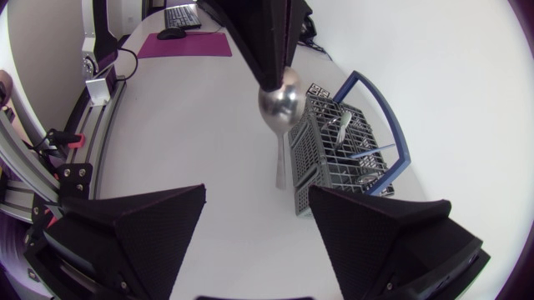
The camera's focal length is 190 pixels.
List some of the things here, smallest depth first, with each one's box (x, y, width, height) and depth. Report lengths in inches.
1. gray cutlery basket: [288, 95, 100, 123], 11.8 in
2. black computer mouse: [157, 28, 29, 12], 23.7 in
3. purple mat: [138, 32, 94, 26], 25.1 in
4. black keyboard: [165, 5, 36, 24], 30.6 in

